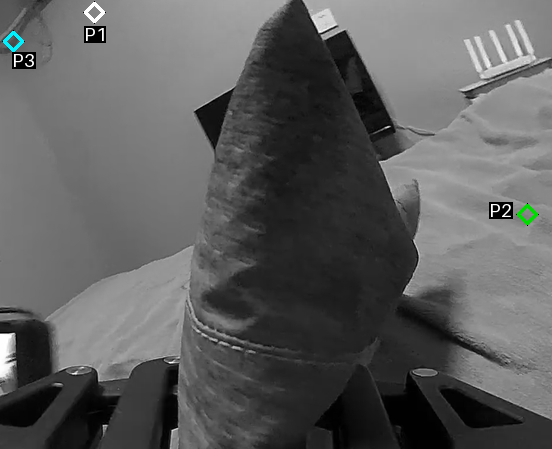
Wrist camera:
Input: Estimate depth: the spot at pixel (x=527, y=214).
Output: 0.34 m
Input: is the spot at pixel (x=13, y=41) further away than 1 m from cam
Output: Yep
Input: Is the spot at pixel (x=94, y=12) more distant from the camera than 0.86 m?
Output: Yep
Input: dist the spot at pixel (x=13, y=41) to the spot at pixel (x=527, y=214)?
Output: 3.01 m
